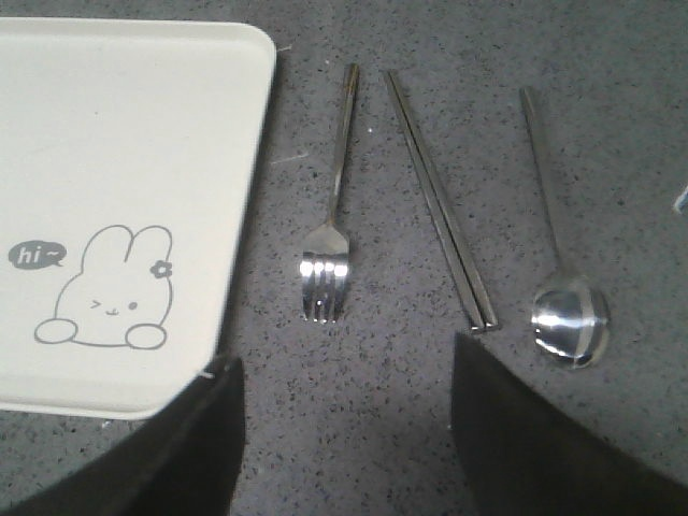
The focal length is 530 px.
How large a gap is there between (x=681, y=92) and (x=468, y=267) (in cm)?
18.9

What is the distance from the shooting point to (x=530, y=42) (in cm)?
36.1

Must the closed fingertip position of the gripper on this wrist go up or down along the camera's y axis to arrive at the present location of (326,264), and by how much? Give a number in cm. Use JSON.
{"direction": "up", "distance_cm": 2.2}

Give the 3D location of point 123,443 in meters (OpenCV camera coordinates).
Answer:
(-0.032, 0.029, 0.079)

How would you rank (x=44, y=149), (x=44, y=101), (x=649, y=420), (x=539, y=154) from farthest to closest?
(x=44, y=101) → (x=44, y=149) → (x=539, y=154) → (x=649, y=420)

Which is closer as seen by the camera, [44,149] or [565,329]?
[565,329]

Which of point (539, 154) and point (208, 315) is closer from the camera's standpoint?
point (208, 315)

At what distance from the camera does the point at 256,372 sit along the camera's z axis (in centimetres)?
25.5

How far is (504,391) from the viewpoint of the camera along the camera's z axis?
9.1cm

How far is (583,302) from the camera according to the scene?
10.32 inches

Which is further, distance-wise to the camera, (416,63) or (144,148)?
(416,63)

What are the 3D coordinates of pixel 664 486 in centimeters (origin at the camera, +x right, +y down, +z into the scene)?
(3.9, 2.9, 6.5)

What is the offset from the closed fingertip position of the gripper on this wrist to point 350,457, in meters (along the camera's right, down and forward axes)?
(0.002, 0.061, 0.118)

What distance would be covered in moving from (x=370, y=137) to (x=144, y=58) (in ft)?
0.56

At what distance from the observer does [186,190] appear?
31.0cm

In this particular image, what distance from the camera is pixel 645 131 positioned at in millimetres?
317

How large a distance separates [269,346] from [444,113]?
0.595ft

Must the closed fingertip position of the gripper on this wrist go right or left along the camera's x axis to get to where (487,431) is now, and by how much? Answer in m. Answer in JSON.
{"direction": "right", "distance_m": 0.023}

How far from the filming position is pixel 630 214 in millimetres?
289

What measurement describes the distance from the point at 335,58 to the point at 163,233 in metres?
0.17

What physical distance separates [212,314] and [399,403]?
102 millimetres

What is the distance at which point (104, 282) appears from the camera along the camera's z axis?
0.28m

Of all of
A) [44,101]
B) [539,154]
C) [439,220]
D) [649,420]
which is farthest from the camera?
[44,101]

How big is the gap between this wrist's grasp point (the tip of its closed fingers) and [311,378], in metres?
0.14

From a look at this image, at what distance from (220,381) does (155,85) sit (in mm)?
307

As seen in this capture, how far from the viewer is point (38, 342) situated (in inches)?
10.49

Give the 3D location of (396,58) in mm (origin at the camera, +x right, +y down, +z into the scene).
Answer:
(38, -127, 360)
